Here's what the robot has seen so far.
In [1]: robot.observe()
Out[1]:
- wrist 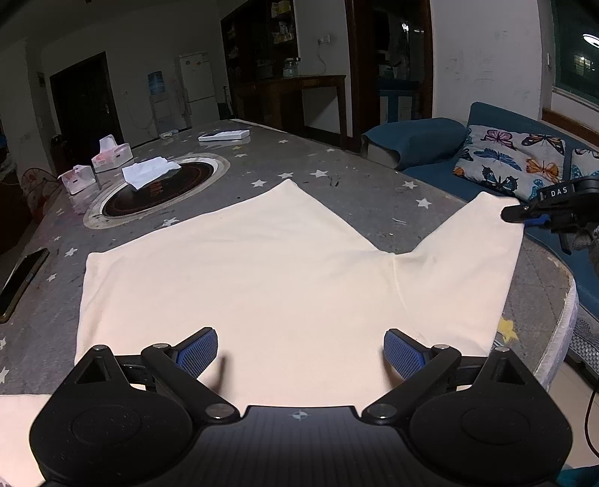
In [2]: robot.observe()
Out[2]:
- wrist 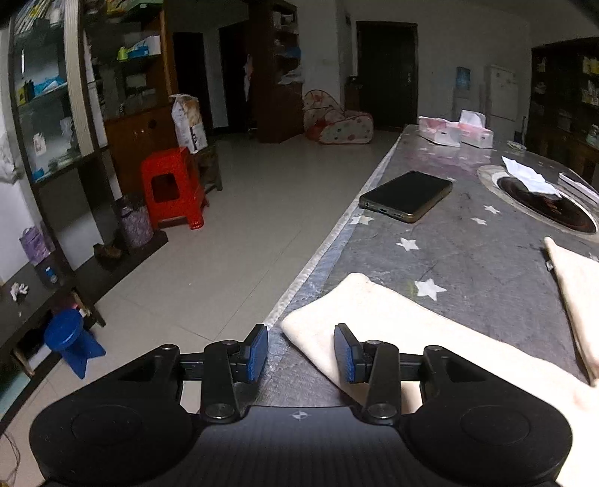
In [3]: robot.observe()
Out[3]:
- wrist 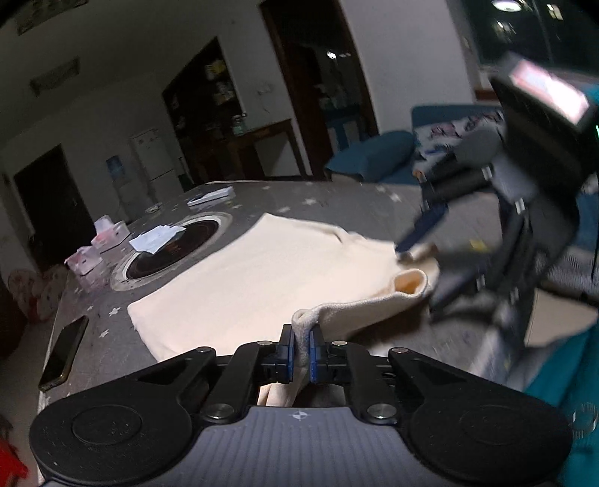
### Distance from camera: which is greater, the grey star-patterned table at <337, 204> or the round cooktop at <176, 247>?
The round cooktop

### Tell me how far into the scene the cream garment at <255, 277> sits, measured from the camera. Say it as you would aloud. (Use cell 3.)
Thirty-three centimetres

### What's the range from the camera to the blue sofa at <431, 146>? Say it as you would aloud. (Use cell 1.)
One hundred seventeen centimetres

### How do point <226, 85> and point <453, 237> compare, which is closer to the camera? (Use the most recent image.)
Point <453, 237>

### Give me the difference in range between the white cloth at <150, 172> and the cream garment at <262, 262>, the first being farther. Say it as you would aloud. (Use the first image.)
Twenty-nine centimetres

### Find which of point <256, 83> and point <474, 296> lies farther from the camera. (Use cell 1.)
Point <256, 83>

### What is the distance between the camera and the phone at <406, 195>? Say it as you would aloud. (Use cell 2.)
Thirty-three centimetres

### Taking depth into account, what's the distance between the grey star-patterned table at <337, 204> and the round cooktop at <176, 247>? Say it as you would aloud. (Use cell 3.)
Thirty-four centimetres

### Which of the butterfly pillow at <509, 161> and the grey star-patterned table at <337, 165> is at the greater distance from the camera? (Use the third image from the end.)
The butterfly pillow

